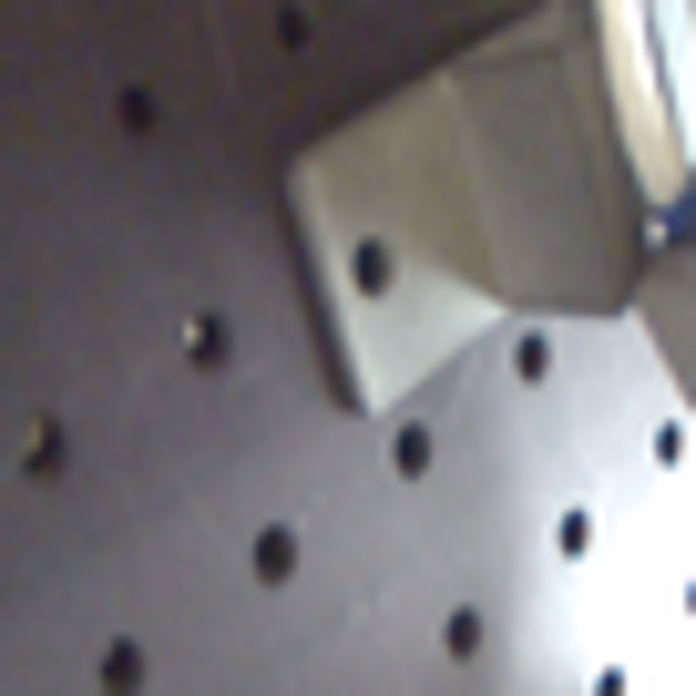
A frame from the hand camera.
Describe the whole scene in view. A blurry close-up shows a flat grey surface with rows of dark round holes. An angled, pale metallic piece with a hole in its flat end sits against it at the upper right. The lower right is washed out by bright light.
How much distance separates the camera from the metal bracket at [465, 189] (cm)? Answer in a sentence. It's 15.6 centimetres away.
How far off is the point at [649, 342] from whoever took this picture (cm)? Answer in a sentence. I'd estimate 18.2 centimetres.
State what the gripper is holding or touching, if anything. Can't tell; no gripper is clearly visible.
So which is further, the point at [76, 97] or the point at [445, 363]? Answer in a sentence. The point at [445, 363] is further.
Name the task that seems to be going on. Unclear; possibly mounting or inspecting a part.
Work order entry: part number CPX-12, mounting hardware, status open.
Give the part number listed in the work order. CPX-12
